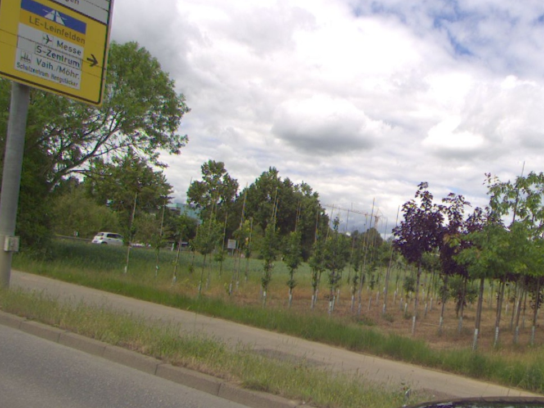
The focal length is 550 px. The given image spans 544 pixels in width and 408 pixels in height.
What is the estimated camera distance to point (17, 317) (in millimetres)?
8900

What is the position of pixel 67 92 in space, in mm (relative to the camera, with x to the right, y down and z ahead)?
(-4144, -2183, 12991)

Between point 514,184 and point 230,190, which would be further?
point 230,190

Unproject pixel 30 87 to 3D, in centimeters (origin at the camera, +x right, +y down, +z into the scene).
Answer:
(-468, -216, 1249)

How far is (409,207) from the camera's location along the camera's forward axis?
17.8 meters

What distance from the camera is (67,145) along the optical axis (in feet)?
107

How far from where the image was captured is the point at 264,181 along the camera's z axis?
67.5 meters

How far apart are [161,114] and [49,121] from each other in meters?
7.91

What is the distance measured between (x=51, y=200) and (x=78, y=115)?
6.96 m

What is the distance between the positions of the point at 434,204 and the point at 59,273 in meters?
14.6

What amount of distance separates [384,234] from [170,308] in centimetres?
1618

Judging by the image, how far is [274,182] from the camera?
67607mm

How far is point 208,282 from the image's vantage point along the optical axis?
25465 millimetres

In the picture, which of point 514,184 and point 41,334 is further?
point 514,184

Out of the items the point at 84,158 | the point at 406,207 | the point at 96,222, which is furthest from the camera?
the point at 96,222

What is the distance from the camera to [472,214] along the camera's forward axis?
20.5m

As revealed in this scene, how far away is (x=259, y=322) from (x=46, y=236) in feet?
60.4

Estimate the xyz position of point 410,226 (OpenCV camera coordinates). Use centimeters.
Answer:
(426, 64, 1661)

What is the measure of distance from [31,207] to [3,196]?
259 cm

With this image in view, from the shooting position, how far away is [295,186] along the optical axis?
80.2 metres

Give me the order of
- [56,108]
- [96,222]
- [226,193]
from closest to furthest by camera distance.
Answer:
[56,108], [226,193], [96,222]

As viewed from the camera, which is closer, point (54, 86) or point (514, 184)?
point (54, 86)

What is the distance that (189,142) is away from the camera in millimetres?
35271
